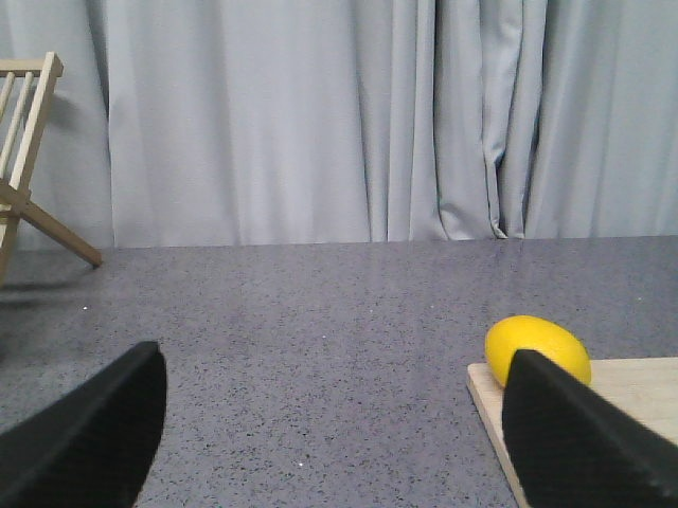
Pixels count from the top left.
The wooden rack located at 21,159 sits 561 mm from the camera.
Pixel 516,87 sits 707 mm from the camera.
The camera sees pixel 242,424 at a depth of 431 mm.
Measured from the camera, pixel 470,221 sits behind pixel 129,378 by 702 mm.
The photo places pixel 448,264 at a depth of 722 mm.
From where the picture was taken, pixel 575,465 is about 84 mm away.
